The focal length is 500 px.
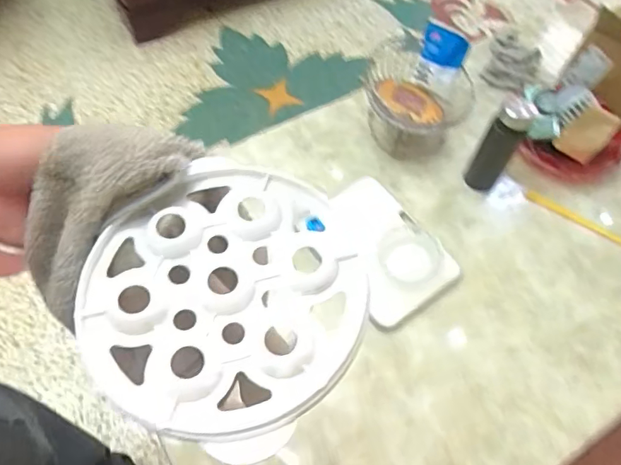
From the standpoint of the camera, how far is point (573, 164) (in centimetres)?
118.9

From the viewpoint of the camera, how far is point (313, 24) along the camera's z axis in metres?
2.075

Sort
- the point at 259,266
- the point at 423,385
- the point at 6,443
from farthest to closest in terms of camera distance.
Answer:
the point at 423,385, the point at 6,443, the point at 259,266

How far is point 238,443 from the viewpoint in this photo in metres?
0.224

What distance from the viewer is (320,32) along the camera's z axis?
208.0 centimetres

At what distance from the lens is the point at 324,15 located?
6.789 ft

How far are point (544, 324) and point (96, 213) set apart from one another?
93.4cm

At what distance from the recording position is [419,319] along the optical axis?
0.962m

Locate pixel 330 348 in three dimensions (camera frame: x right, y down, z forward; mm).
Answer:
(9, 56, 240)

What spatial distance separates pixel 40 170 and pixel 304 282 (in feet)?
0.519

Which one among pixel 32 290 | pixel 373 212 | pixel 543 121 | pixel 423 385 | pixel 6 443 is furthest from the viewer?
pixel 32 290

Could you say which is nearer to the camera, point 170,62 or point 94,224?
point 94,224

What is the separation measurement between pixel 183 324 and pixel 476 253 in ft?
2.997

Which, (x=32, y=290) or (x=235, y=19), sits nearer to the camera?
(x=32, y=290)

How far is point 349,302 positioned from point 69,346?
135.1cm

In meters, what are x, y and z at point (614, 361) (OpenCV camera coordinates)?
(0.581, 0.247, 0.962)

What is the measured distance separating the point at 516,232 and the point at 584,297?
0.610 feet

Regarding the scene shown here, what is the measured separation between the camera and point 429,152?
1.185 m

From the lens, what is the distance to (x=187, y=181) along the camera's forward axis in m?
0.298

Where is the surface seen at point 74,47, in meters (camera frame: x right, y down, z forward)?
(-0.945, -0.740, 2.013)

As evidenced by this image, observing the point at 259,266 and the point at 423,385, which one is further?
the point at 423,385

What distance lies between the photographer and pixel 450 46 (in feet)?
3.710

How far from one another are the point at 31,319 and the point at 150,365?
1413 millimetres
